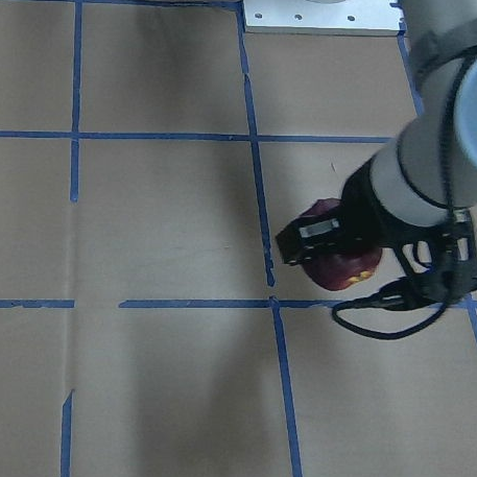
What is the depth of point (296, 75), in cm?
103.8
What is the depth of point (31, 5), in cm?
108.5
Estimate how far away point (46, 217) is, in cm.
90.6
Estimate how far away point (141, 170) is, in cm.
94.8
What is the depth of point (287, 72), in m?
1.041
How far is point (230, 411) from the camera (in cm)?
79.7
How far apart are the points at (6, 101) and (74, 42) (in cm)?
13.8
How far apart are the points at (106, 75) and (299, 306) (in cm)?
41.1
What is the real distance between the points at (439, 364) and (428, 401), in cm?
4.7
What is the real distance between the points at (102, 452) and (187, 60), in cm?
55.3
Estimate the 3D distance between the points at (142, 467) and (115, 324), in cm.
15.9
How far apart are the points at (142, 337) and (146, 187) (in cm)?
20.3
